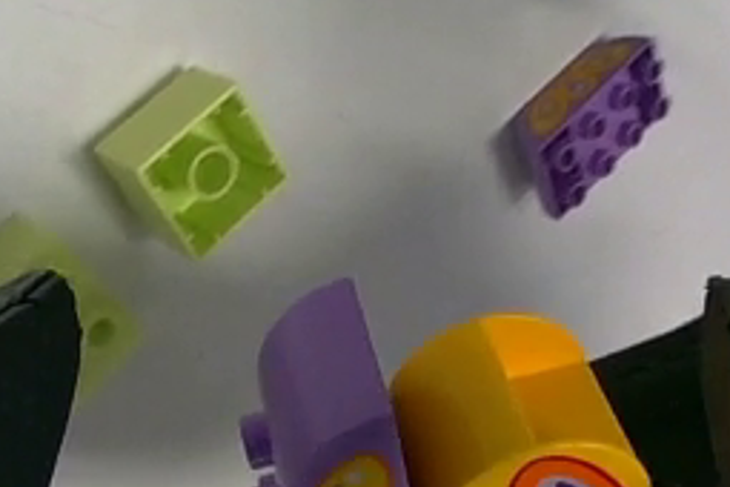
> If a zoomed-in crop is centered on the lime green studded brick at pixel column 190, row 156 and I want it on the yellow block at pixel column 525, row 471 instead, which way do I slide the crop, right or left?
right
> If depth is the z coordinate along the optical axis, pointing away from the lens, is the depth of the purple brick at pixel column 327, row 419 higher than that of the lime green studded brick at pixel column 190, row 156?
no
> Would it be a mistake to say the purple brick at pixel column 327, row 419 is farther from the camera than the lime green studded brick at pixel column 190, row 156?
yes
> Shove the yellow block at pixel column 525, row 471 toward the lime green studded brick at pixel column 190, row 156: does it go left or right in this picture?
left
